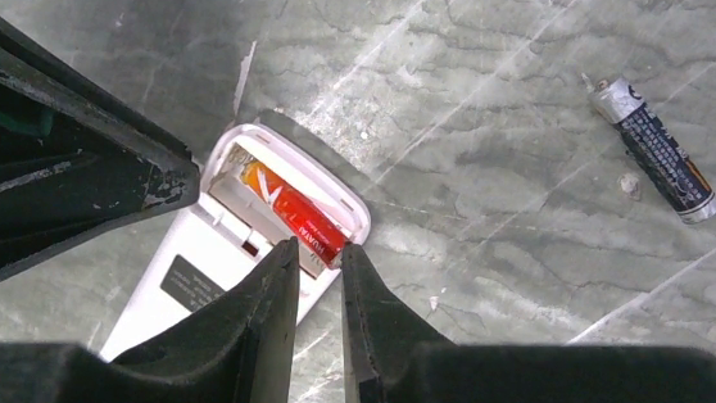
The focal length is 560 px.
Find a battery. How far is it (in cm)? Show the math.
Pixel: (664, 161)
Endpoints: (599, 80), (709, 217)
Apparent size = √((709 − 599)² + (217 − 80)²) = 176 px
True size ≈ 4.3 cm
Depth = focal length × true size / apparent size = 560 × 4.3 / 176 = 13.7 cm
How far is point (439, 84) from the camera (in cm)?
15.8
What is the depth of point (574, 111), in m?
0.149
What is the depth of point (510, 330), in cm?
17.4
